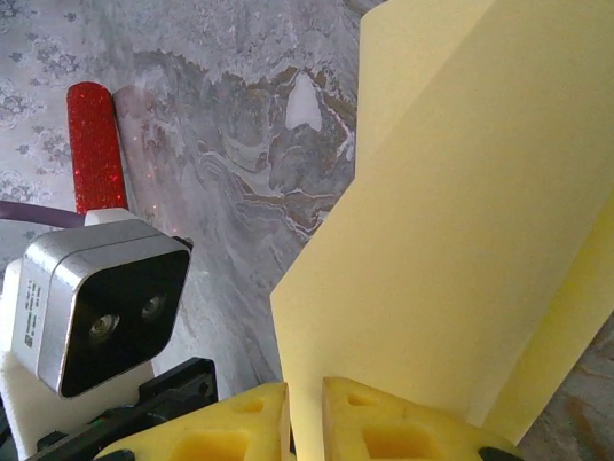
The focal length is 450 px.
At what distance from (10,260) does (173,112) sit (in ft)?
1.563

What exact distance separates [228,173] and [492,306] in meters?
0.140

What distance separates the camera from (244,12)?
0.565ft

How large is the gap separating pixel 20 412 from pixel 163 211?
17.8 centimetres

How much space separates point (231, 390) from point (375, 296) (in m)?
0.144

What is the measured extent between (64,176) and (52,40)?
0.571ft

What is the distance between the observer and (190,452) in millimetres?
71

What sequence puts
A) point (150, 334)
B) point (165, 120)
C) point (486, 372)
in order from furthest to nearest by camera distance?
1. point (165, 120)
2. point (150, 334)
3. point (486, 372)

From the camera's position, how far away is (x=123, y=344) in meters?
0.129

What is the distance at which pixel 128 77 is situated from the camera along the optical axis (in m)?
0.352

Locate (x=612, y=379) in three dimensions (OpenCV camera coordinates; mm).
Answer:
(49, 24, 71)

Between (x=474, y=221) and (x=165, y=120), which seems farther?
(x=165, y=120)

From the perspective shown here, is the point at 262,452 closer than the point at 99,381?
Yes

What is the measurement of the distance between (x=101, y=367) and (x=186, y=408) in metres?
0.040

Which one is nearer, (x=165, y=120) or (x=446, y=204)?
(x=446, y=204)

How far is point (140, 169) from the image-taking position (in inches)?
13.37

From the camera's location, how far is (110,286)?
0.115 metres

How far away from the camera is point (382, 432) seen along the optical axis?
2.77 inches

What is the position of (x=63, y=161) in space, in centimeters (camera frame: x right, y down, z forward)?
(-33.2, -9.4, 60.2)

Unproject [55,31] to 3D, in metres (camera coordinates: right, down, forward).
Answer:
(-0.324, -0.256, 0.568)

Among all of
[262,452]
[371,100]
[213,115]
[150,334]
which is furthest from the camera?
[213,115]

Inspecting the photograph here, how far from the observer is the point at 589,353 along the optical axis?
2.91 inches

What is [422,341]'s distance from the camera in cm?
8.7
